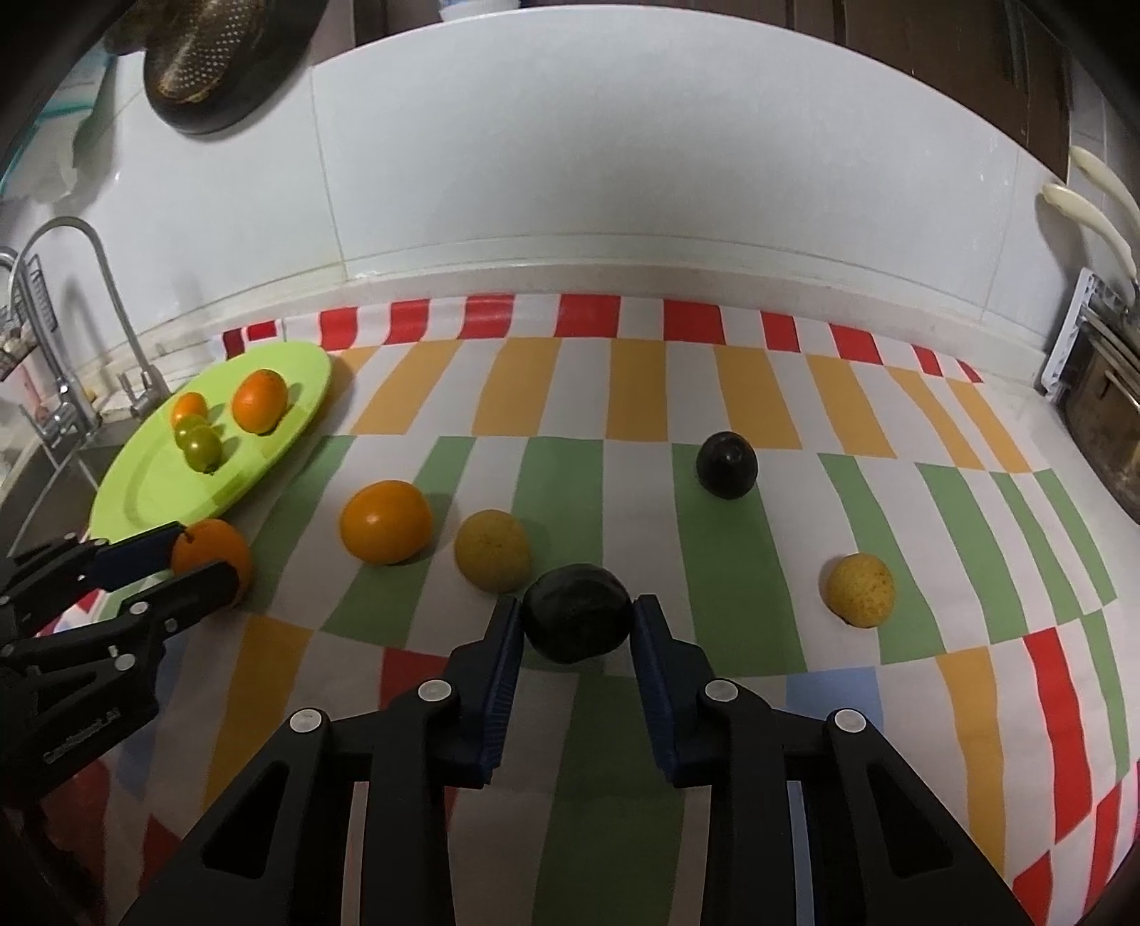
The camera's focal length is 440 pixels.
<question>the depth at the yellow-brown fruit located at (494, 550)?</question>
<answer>About 14.4 cm</answer>
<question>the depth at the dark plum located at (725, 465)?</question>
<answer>About 17.2 cm</answer>
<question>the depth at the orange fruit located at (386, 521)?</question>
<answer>About 14.9 cm</answer>
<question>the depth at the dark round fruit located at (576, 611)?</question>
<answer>About 10.9 cm</answer>
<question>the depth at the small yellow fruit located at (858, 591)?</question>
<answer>About 12.6 cm</answer>
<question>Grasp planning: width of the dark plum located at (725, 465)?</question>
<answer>About 2.8 cm</answer>
